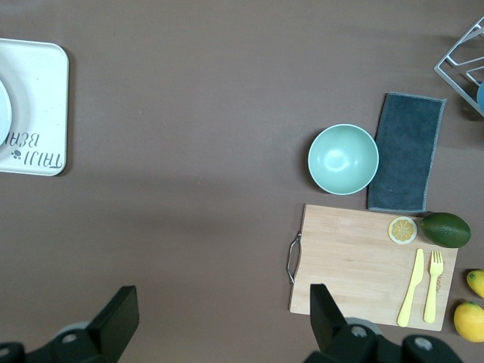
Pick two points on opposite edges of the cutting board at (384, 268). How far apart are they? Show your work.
Real size ≈ 32.7 cm
Opposite edges: (299, 257), (451, 277)
Apparent size = √((451 − 299)² + (277 − 257)²) = 153 px
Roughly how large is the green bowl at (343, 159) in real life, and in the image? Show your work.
Real size ≈ 13.4 cm
Opposite edges: (343, 124), (343, 194)
Apparent size = 194 − 124 = 70 px
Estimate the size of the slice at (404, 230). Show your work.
Real size ≈ 6.0 cm
Opposite edges: (388, 230), (417, 230)
Apparent size = 417 − 388 = 29 px
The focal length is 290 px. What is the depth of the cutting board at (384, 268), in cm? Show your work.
Distance = focal length × real size / apparent size = 290 × 32.7 / 153 = 62.0 cm
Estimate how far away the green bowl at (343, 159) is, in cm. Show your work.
Distance = focal length × real size / apparent size = 290 × 13.4 / 70 = 55.5 cm
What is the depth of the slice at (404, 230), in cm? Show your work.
Distance = focal length × real size / apparent size = 290 × 6.0 / 29 = 60.0 cm
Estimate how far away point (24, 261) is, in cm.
62.9
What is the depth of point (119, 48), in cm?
58.3
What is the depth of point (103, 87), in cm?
59.1
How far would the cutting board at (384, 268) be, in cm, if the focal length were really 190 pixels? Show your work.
Distance = focal length × real size / apparent size = 190 × 32.7 / 153 = 40.6 cm
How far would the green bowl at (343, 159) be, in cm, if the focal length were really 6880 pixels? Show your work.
Distance = focal length × real size / apparent size = 6880 × 13.4 / 70 = 1317.0 cm
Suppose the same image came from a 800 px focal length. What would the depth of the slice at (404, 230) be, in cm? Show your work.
Distance = focal length × real size / apparent size = 800 × 6.0 / 29 = 165.5 cm
